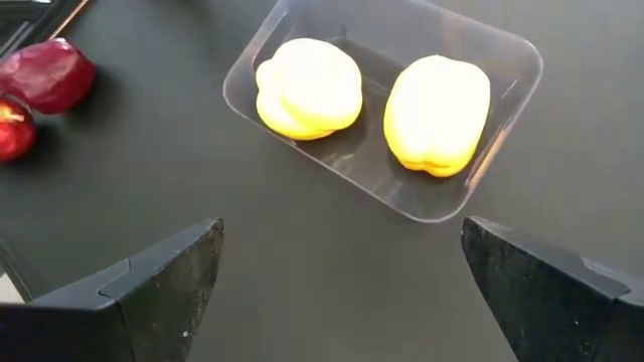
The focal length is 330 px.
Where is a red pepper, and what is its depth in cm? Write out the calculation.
Position in the image: (47, 71)
Edges: (28, 104), (65, 41)
Apparent size = √((65 - 28)² + (104 - 41)²) = 73 px
Real size ≈ 8.3 cm
Depth = focal length × real size / apparent size = 330 × 8.3 / 73 = 37.5 cm
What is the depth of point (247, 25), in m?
0.367
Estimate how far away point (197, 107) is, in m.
0.356
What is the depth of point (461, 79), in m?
0.220
